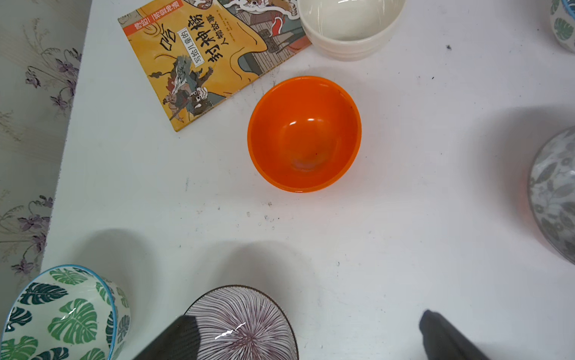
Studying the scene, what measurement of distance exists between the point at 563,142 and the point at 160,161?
1.404 ft

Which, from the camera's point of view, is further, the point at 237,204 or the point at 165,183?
the point at 165,183

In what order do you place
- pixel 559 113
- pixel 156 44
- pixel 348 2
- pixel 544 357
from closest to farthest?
pixel 544 357 → pixel 559 113 → pixel 348 2 → pixel 156 44

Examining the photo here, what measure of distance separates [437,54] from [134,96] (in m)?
0.40

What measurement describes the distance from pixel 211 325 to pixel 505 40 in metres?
0.43

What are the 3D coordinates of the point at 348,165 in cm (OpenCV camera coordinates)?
(5.2, -1.2, 21.1)

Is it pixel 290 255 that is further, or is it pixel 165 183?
pixel 165 183

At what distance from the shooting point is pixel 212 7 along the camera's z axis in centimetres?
35.9

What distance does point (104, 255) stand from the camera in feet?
1.08

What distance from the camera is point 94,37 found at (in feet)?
1.36

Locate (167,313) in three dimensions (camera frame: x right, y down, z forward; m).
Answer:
(-0.131, 0.139, 0.297)

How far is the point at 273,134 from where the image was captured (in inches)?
10.72

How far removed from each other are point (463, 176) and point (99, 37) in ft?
1.73

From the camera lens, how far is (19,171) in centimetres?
38.3

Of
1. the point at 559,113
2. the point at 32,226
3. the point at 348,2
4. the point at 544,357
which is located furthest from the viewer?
the point at 32,226

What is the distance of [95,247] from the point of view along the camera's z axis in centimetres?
33.6

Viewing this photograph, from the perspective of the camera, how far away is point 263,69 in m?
0.33

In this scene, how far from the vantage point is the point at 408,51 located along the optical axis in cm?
29.6

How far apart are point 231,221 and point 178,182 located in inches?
3.33

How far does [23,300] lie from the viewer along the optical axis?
0.916 feet

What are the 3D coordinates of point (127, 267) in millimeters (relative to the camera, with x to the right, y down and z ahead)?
(-187, 97, 320)

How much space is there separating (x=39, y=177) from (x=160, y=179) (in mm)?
211
